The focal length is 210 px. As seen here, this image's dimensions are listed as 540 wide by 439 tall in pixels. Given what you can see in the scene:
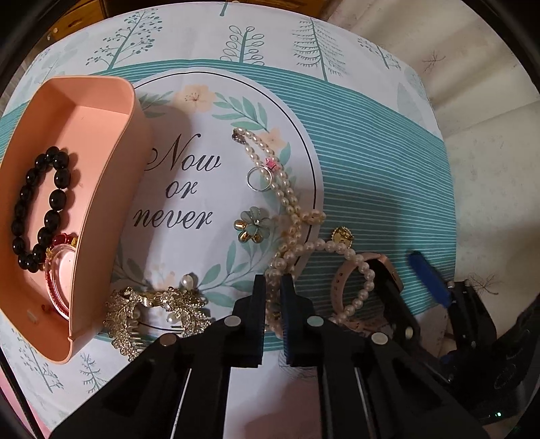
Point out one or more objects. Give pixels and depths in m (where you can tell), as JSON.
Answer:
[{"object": "black bead bracelet", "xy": [41, 209]}, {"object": "pink box", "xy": [111, 216], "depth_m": 0.093}, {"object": "green flower brooch", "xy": [253, 225], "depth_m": 0.132}, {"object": "pearl necklace", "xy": [294, 218]}, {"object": "small gold charm", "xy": [343, 235], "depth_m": 0.144}, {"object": "gold leaf hair comb", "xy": [124, 318], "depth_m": 0.097}]

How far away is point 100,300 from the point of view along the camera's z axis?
0.094m

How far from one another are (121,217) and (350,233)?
0.519ft

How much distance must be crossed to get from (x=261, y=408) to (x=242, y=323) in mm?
124

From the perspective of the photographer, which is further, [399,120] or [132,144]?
[399,120]

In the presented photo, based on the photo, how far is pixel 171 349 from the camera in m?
0.061

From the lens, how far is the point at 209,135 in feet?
0.418

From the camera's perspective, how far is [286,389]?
13.4 centimetres

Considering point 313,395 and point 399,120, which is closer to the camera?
point 313,395

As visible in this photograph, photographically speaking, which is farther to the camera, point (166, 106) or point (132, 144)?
point (166, 106)

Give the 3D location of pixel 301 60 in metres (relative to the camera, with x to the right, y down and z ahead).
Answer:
(0.032, -0.162, 0.150)

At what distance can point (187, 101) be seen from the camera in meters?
0.124

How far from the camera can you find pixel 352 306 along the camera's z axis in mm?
127

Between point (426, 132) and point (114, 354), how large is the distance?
1.325 ft

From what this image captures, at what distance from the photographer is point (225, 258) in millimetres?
128

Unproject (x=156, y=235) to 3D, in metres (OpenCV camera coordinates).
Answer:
(-0.071, 0.004, 0.117)

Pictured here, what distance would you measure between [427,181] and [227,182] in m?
0.219

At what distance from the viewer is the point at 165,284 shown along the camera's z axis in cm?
11.7
